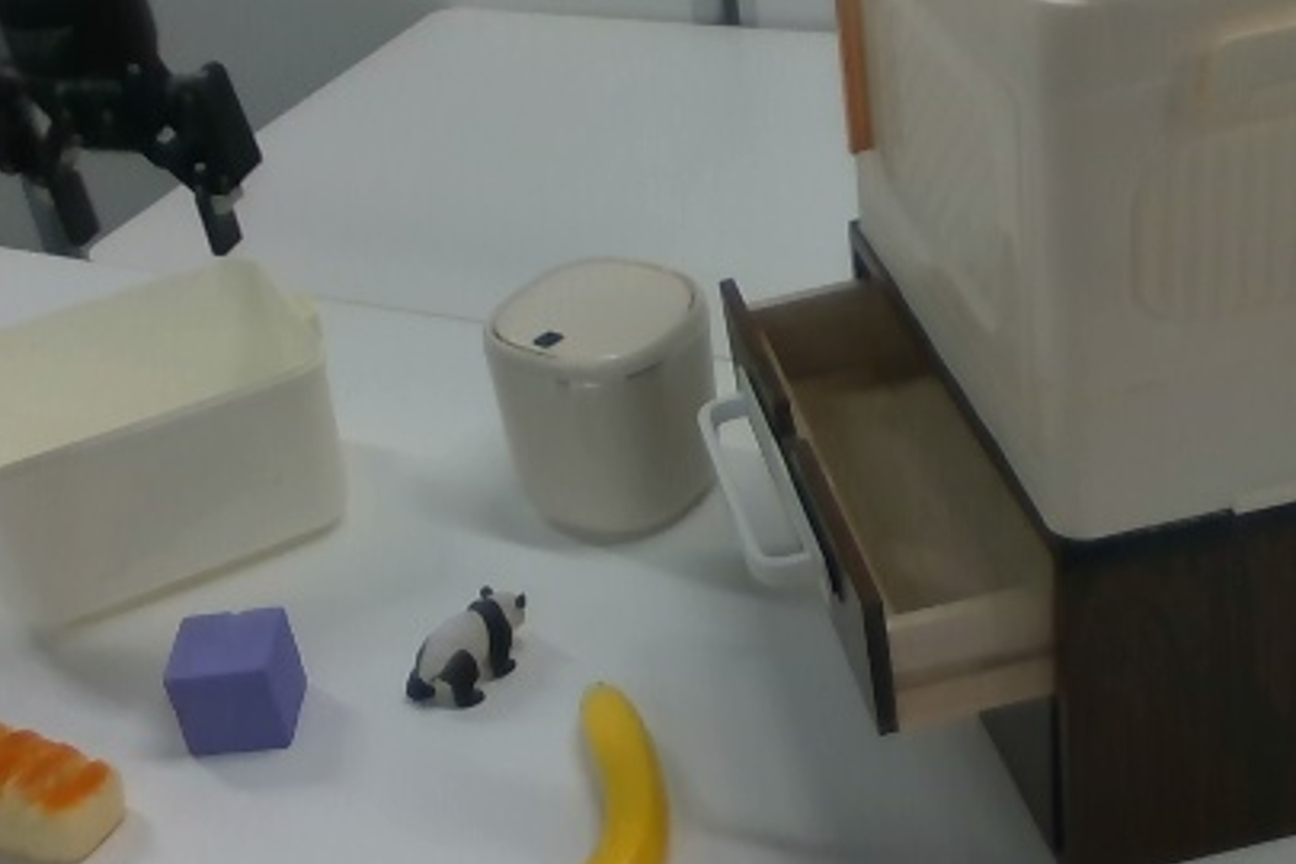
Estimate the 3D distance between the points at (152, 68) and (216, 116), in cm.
4.1
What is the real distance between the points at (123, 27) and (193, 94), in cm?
4.7
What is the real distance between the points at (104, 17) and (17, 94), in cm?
10.0
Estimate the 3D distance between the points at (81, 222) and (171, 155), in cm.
10.1
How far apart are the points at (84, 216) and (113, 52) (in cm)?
13.6
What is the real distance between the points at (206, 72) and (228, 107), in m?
0.022
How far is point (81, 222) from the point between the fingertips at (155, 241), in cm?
4.5
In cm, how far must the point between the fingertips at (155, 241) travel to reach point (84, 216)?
4.5
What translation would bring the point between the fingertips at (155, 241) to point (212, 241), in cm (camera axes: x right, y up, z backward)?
3.9, -0.3, 2.9
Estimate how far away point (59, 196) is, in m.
1.062
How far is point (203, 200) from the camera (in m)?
1.027
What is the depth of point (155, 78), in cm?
100.1
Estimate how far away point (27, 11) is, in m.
0.953
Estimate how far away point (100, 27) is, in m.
0.964
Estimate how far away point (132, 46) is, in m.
0.981
